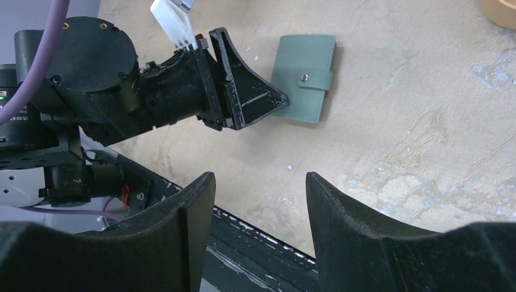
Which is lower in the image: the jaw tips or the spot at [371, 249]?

The spot at [371, 249].

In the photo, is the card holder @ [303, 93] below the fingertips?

No.

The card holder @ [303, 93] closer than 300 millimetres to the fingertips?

Yes.

